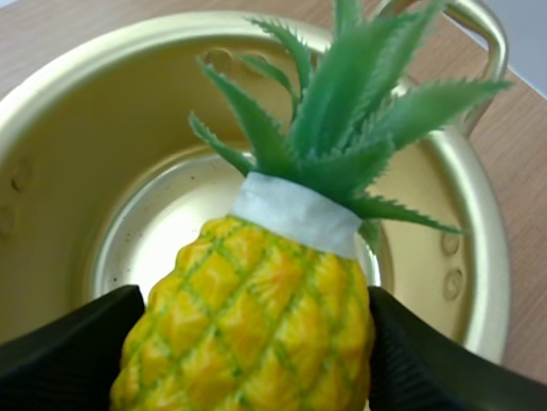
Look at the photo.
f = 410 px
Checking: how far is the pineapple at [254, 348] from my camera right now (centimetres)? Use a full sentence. The camera sees the pineapple at [254, 348] at a depth of 7.6 cm.
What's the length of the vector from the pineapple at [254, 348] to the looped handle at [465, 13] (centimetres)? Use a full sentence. The vector from the pineapple at [254, 348] to the looped handle at [465, 13] has a length of 12.7 cm.
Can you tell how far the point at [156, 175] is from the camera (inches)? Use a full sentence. Relative to the camera, the point at [156, 175] sits at a depth of 7.5 in.
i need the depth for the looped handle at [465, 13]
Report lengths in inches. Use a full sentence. The looped handle at [465, 13] has a depth from the camera of 5.2 in.
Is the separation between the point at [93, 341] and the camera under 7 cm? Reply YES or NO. NO
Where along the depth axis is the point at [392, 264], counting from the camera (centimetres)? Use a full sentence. The point at [392, 264] lies at roughly 17.0 cm from the camera.
